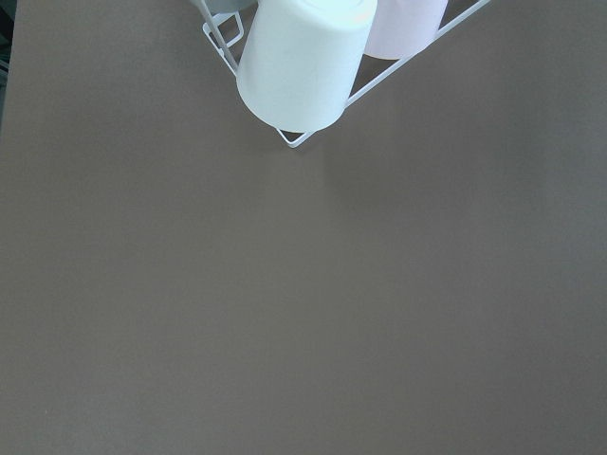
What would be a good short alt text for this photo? Upturned cups in a wire rack
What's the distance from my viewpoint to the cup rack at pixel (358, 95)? About 14.7 inches.
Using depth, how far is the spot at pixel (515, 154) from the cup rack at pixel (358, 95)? About 5.5 inches.
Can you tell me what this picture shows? It shows upside-down cups in a white wire rack at the top of the view, with a plain grey-brown surface filling the rest.
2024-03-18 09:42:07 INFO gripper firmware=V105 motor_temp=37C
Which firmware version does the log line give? V105
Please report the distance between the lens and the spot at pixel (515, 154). About 14.4 inches.
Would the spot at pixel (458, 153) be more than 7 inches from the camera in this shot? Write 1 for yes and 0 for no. 1
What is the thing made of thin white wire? It is a wire rack holding cups.
